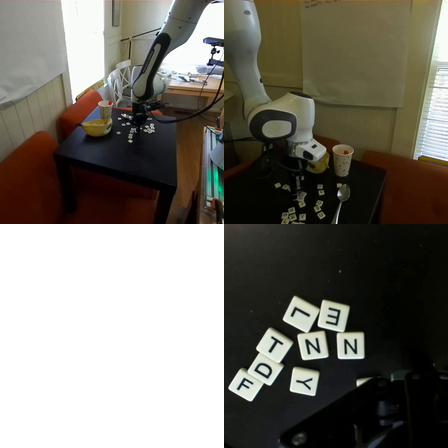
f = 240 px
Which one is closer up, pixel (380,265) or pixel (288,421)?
Should be pixel (380,265).

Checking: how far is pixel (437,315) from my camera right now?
156 mm from the camera.

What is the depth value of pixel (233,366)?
Pixel (233,366) sits about 184 mm away.

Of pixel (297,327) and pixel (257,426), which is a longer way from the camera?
Pixel (257,426) is deeper.

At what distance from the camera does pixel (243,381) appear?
184 mm or so.

